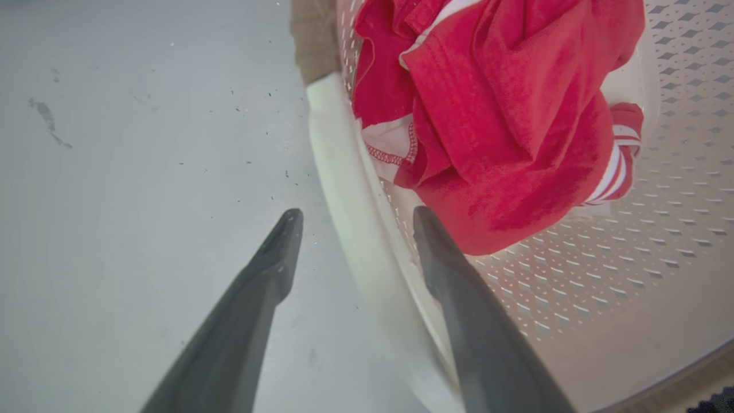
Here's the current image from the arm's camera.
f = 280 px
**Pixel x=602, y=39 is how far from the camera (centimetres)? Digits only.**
16

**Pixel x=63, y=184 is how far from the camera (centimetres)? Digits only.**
23

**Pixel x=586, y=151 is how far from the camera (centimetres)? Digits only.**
17

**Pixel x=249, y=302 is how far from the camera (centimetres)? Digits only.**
7

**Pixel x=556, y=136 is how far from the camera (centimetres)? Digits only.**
17

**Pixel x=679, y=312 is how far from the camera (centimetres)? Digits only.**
15

